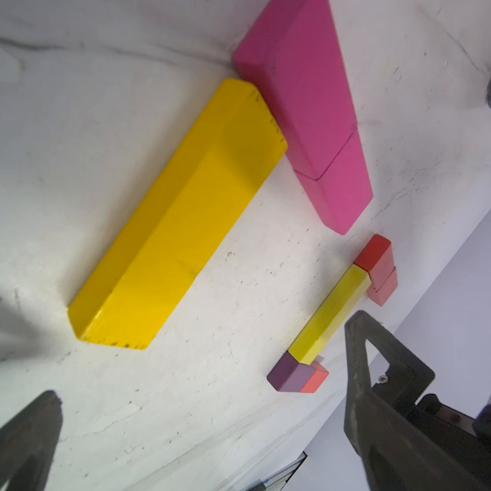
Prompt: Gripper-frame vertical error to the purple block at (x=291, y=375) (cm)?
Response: down: 11.2 centimetres

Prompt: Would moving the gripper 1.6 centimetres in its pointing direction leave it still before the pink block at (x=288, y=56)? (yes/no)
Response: yes

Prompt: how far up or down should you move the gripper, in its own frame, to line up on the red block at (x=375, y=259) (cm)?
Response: down: 3.0 centimetres

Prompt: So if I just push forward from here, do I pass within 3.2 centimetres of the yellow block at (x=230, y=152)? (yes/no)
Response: no

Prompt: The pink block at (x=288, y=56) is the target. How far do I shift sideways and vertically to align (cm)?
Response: right: 2.3 centimetres, up: 9.5 centimetres

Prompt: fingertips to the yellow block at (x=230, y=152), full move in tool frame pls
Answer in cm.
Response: right: 0.6 centimetres, up: 7.0 centimetres, forward: 3.1 centimetres

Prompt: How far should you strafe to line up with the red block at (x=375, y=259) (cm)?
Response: right: 13.3 centimetres

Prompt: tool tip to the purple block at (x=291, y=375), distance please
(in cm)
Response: 16.8 centimetres

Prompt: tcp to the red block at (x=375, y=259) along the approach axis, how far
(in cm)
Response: 14.3 centimetres

